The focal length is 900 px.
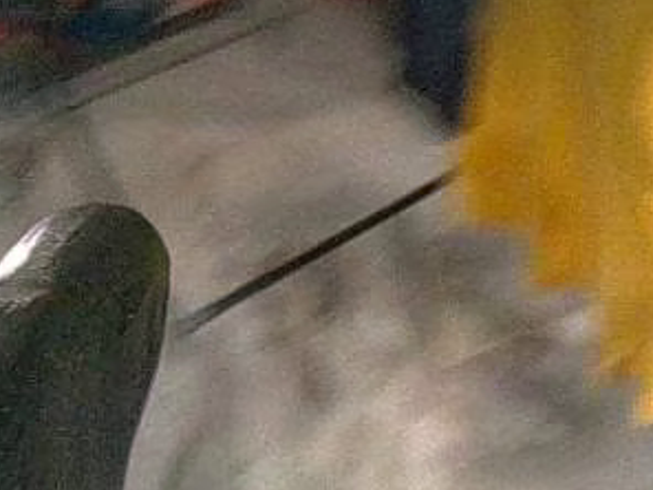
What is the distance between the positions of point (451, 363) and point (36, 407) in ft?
3.36

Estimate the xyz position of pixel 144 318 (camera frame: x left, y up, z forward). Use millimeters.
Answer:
(19, -8, 96)

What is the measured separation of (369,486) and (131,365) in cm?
91.2

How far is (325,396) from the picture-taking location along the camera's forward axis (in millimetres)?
1066

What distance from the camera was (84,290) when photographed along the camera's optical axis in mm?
83

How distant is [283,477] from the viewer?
99.2 centimetres

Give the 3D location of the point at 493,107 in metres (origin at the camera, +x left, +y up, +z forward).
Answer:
(-0.166, 0.137, 0.875)

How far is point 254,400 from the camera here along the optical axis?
1.08 m

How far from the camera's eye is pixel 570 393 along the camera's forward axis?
39.71 inches

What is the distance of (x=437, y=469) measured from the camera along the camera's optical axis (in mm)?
968

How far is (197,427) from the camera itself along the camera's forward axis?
3.484 feet

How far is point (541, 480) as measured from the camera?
0.94 m

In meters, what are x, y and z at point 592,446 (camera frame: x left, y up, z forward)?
(-0.288, -0.218, 0.955)

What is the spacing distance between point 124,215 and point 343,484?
35.95 inches

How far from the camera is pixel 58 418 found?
7.4cm
